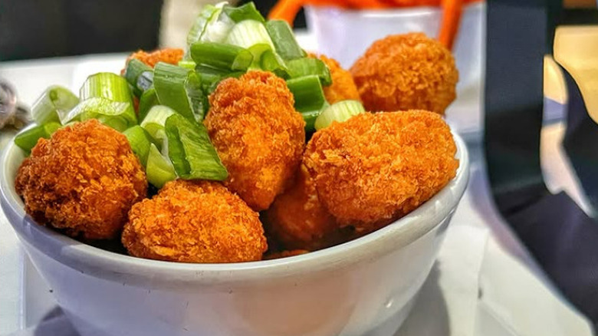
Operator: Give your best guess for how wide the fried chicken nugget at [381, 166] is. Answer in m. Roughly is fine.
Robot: 0.03 m, roughly.
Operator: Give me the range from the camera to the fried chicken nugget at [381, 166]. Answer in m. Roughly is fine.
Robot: It's roughly 0.28 m from the lens.
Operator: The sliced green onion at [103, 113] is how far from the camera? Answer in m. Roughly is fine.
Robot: 0.30 m.
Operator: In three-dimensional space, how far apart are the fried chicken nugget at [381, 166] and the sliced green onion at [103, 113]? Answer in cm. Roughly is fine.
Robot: Roughly 8 cm.
